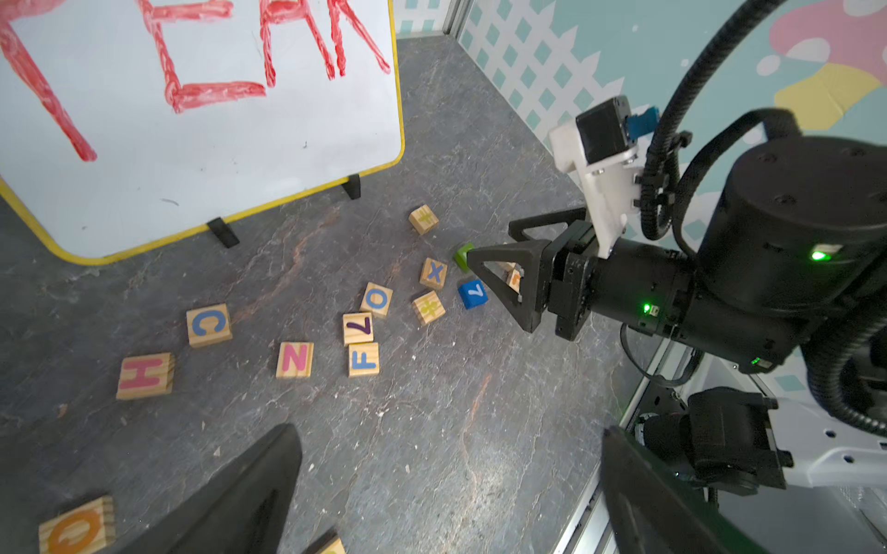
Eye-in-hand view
Where's the whiteboard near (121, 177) relative to you, gripper frame, all three ways? Answer in a sentence. -> The end effector reaches the whiteboard with its fingertips after moving 26.3 cm to the left, 3.6 cm up and 19.2 cm forward.
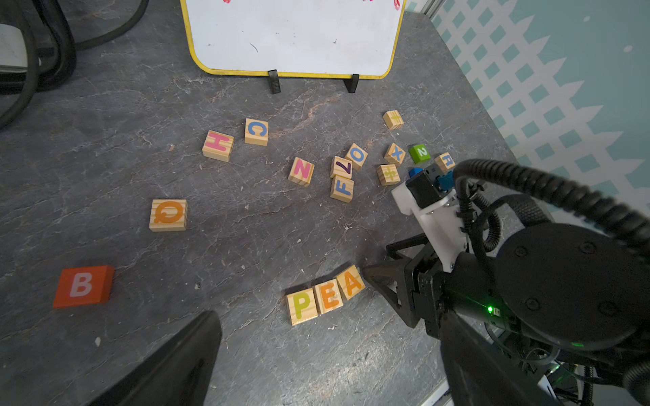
Where's the whiteboard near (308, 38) relative to you, gripper frame, all three ways? Answer in a sentence. -> The end effector reaches the whiteboard with its fingertips after moving 2.9 cm to the left, 13.3 cm up and 34.8 cm forward.
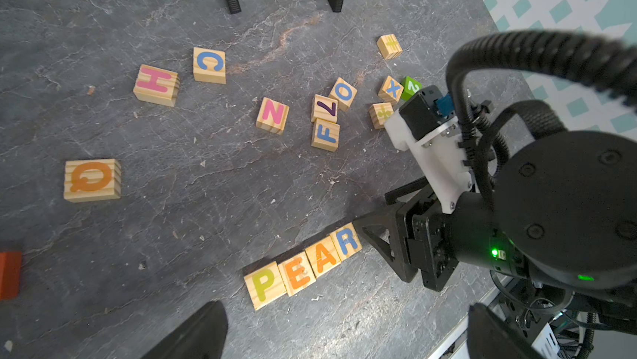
Where's the plus-sign block near (388, 45) relative to you, gripper frame, all three ways? Answer in a sentence. -> The end effector reaches the plus-sign block near (388, 45) with its fingertips after moving 7.0 cm to the right, 8.4 cm up and 36.4 cm forward.
